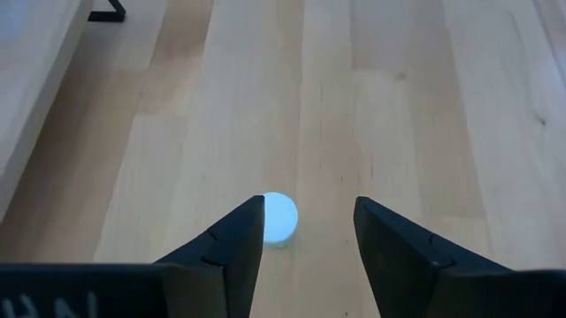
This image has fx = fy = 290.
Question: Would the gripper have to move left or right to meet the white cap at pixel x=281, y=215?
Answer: left

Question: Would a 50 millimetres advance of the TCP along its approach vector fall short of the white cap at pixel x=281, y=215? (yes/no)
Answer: no

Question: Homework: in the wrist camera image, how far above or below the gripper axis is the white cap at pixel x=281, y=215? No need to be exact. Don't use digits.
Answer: twenty-two millimetres down

